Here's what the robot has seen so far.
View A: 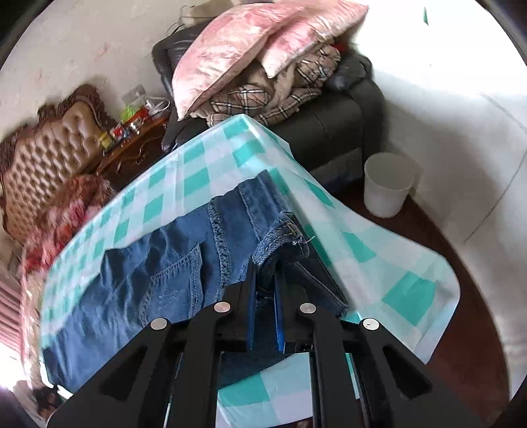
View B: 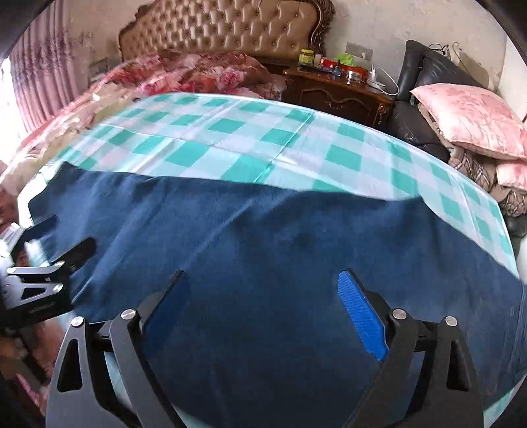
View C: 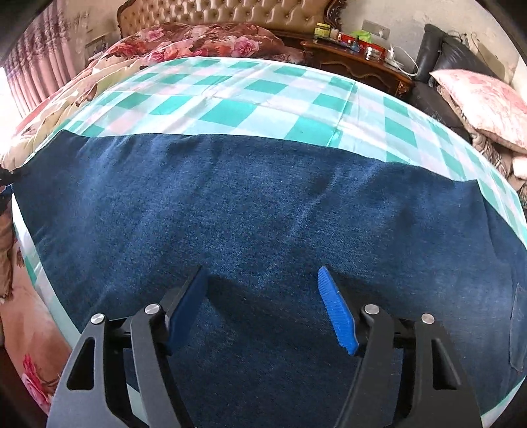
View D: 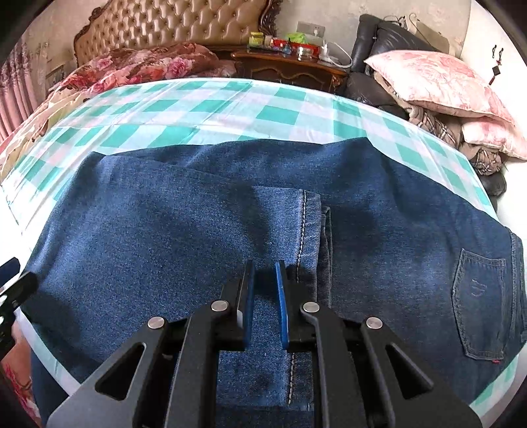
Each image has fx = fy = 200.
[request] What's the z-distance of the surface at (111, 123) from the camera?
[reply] 277mm
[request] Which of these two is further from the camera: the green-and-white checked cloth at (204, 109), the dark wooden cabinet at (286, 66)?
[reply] the dark wooden cabinet
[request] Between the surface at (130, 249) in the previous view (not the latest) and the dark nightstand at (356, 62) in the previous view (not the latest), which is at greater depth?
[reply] the dark nightstand at (356, 62) in the previous view (not the latest)
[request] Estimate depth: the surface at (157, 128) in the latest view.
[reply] 249mm
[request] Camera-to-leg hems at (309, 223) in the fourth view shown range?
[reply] 134mm
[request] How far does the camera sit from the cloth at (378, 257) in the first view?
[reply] 226mm
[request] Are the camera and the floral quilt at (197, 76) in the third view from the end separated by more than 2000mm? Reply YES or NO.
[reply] NO
